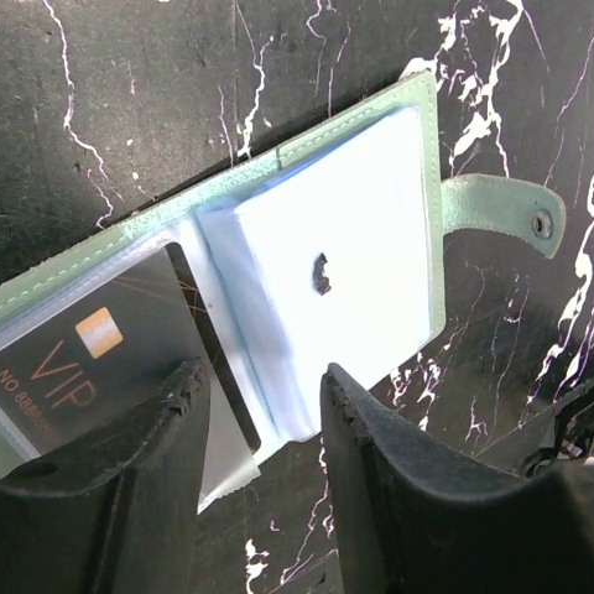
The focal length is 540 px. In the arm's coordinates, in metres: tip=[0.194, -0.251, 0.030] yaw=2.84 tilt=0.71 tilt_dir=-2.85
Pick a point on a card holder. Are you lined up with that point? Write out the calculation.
Card holder: pixel (165, 311)
Going straight down, the gripper lands at: (244, 351)
Gap right in the image ≈ -0.023 m
Gap up in the image ≈ 0.021 m
Image right, in the arm's axes = (cos(yaw), sin(yaw)) = (cos(2.84), sin(2.84)) = (-0.955, 0.297)
Image up, in the arm's axes = (-sin(yaw), cos(yaw)) = (-0.297, -0.955)
Move = gap right × image right + gap up × image up = -0.023 × (-0.955, 0.297) + 0.021 × (-0.297, -0.955) = (0.016, -0.027) m
Goal = tip + move = (0.194, -0.251) + (0.016, -0.027) = (0.210, -0.278) m
Distance to move = √(0.016² + (-0.027)²) = 0.031 m
Lined up (within 0.02 m)? 0.031 ≥ 0.02, so no
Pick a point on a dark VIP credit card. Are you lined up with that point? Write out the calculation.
Dark VIP credit card: pixel (89, 359)
Going straight down, the gripper lands at: (244, 351)
Gap right in the image ≈ -0.043 m
Gap up in the image ≈ 0.015 m
Image right, in the arm's axes = (cos(yaw), sin(yaw)) = (cos(2.84), sin(2.84)) = (-0.955, 0.297)
Image up, in the arm's axes = (-sin(yaw), cos(yaw)) = (-0.297, -0.955)
Move = gap right × image right + gap up × image up = -0.043 × (-0.955, 0.297) + 0.015 × (-0.297, -0.955) = (0.037, -0.027) m
Goal = tip + move = (0.194, -0.251) + (0.037, -0.027) = (0.231, -0.278) m
Distance to move = √(0.037² + (-0.027)²) = 0.046 m
Lined up (within 0.02 m)? 0.046 ≥ 0.02, so no
